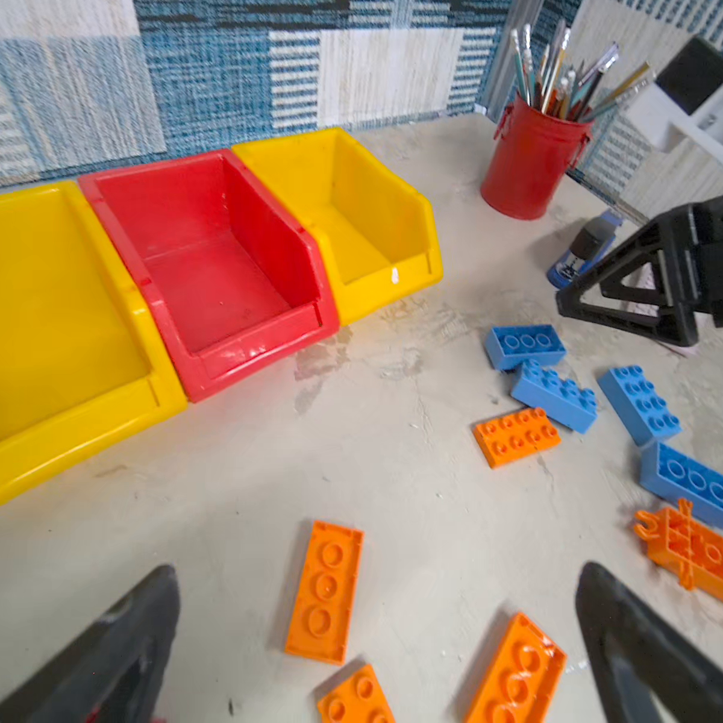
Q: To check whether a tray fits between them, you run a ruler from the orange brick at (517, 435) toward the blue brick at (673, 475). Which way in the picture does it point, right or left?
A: Right.
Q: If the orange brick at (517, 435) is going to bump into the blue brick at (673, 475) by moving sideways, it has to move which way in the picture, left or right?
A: Right.
